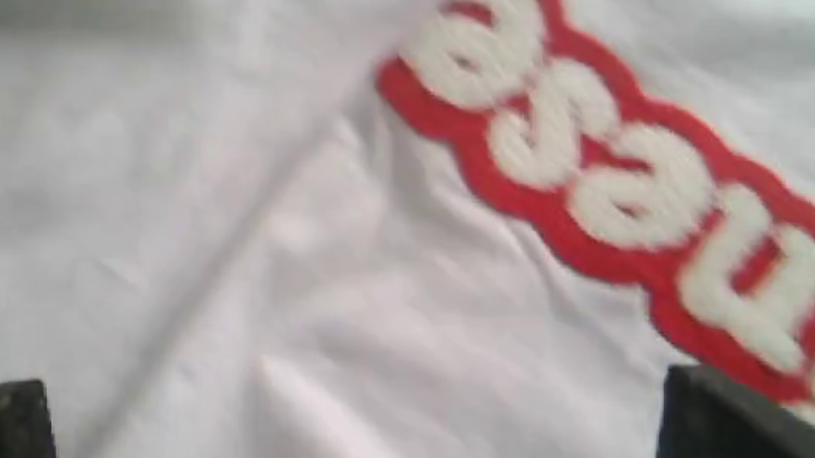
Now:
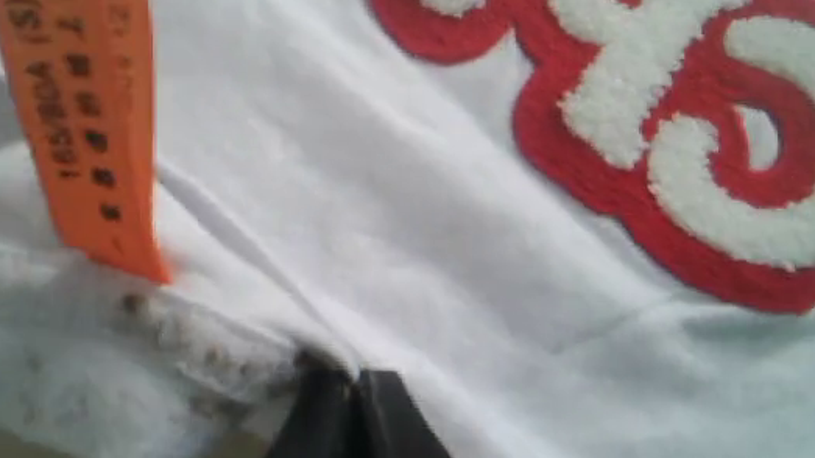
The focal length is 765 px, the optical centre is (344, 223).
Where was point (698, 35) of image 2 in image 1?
out of view
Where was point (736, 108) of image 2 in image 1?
out of view
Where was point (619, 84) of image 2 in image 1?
out of view
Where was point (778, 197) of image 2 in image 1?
out of view
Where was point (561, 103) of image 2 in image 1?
out of view
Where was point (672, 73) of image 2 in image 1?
out of view
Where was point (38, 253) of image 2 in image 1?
out of view
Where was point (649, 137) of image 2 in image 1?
out of view
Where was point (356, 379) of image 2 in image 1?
on the gripper
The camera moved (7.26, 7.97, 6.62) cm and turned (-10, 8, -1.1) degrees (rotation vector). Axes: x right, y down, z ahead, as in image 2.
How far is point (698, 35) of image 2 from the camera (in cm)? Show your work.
In image 1: out of view, so can't triangulate
Depth ≈ 19.6 cm
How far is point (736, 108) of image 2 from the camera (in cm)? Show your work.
In image 1: out of view, so can't triangulate
Depth ≈ 19.7 cm
